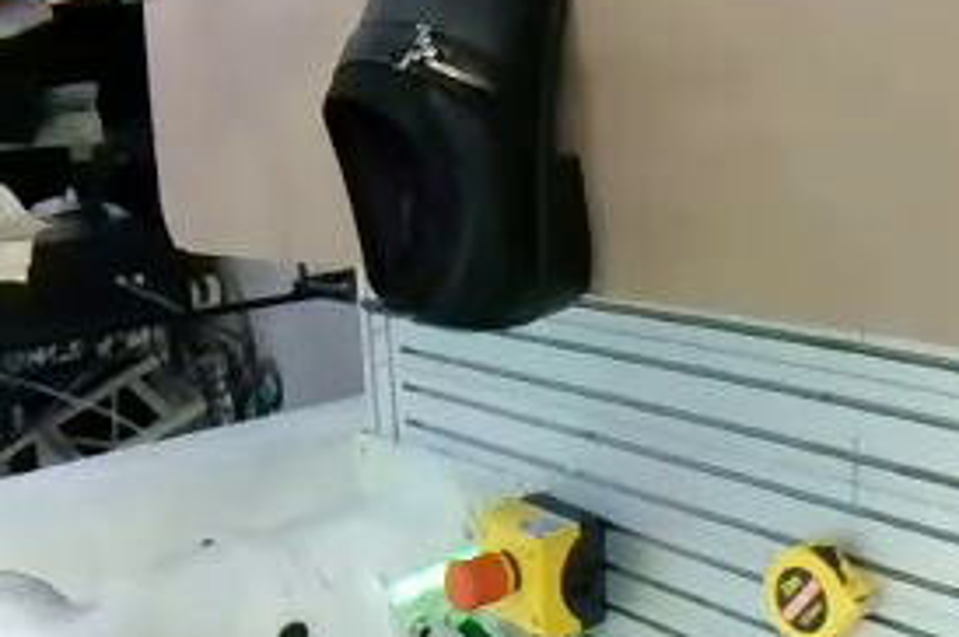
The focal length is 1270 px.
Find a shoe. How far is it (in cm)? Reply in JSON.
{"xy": [460, 61], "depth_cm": 53.0}
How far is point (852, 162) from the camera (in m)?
0.470
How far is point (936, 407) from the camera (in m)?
0.640
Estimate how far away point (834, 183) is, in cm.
48.0
